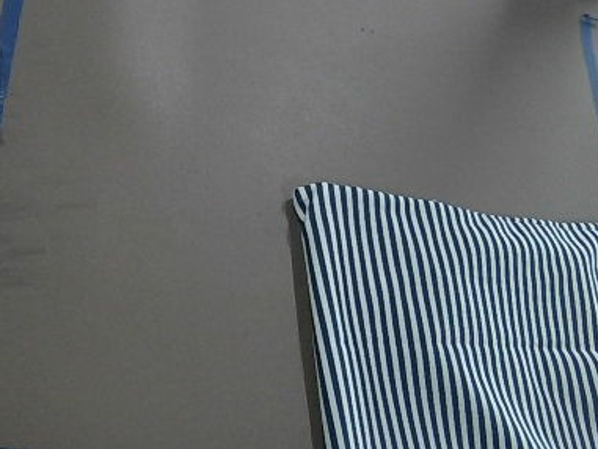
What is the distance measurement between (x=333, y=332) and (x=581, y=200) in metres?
0.213

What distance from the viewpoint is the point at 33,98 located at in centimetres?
35.7

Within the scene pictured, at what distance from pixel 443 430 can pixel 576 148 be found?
0.233m

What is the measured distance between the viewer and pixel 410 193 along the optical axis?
43.4 centimetres

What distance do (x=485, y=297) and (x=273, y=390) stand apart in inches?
5.46

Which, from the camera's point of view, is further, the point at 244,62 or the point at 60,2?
the point at 244,62

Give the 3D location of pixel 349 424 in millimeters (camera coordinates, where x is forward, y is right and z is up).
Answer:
(352, 24, -96)

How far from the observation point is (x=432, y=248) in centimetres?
41.4

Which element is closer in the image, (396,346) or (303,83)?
(396,346)

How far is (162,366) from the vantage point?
0.330 metres

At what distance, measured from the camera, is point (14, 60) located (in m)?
0.362

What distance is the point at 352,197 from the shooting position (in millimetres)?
405

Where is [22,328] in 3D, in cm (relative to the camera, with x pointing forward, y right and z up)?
(31.0, -12.1, -4.6)

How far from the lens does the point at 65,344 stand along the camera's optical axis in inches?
12.41

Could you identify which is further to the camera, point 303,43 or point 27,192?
point 303,43

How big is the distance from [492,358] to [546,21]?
0.905 ft

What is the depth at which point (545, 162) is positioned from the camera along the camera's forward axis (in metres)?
0.490

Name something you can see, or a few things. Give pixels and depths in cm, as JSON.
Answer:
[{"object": "shirt", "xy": [509, 382], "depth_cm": 40.1}]
